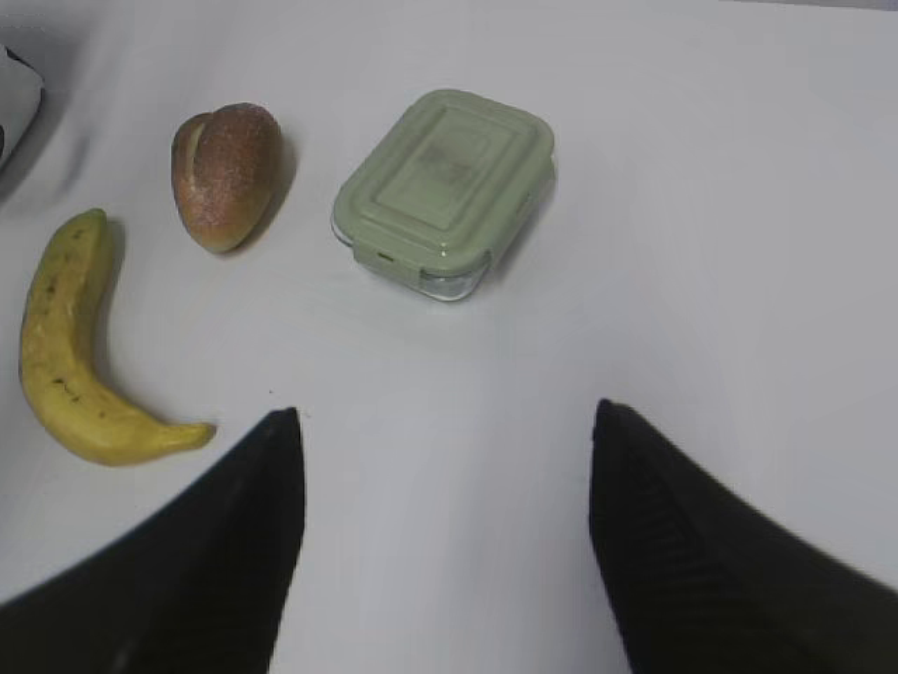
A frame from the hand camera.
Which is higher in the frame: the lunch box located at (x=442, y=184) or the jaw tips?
the lunch box located at (x=442, y=184)
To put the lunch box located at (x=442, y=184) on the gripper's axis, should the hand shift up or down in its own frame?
down
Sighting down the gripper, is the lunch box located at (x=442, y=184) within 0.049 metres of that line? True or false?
true
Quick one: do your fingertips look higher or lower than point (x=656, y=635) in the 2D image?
higher
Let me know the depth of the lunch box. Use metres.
0.411
